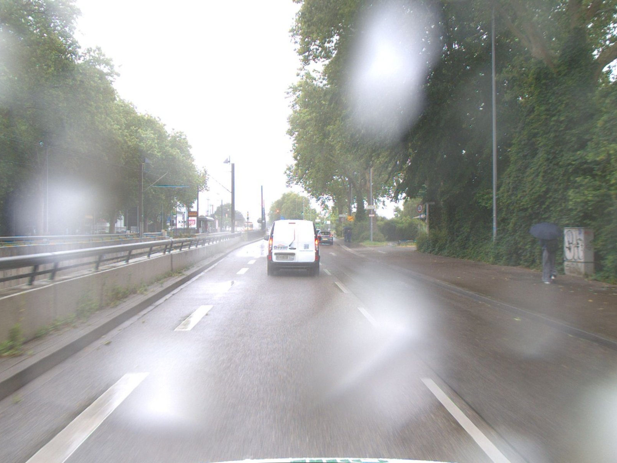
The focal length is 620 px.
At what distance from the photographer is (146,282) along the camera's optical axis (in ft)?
45.5

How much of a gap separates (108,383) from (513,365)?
450 cm

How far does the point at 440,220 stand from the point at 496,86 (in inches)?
502

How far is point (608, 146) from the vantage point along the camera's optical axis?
51.9 ft

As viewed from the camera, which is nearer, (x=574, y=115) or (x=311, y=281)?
(x=311, y=281)

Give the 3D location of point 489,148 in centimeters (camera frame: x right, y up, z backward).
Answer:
(782, 341, -2687)

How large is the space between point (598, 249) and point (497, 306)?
8.67m

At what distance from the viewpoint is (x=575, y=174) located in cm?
1968

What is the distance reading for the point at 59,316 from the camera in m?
8.39

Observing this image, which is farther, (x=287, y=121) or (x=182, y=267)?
(x=287, y=121)

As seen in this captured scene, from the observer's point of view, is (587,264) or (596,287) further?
(587,264)

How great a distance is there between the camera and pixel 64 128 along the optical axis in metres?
51.4

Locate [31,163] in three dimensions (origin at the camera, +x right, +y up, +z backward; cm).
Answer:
(-2844, 661, -6378)

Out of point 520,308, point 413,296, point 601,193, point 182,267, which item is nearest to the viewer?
point 520,308

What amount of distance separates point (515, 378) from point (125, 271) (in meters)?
8.38

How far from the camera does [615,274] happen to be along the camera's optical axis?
1699cm

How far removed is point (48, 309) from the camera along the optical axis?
802cm

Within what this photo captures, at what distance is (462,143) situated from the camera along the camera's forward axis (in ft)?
98.0

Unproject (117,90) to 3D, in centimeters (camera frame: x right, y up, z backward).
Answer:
(-1630, 1148, -5304)

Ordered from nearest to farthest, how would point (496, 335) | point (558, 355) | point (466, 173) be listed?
point (558, 355) → point (496, 335) → point (466, 173)

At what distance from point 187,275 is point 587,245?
1193 cm

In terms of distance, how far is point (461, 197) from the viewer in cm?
3067

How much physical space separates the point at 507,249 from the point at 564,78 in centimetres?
653
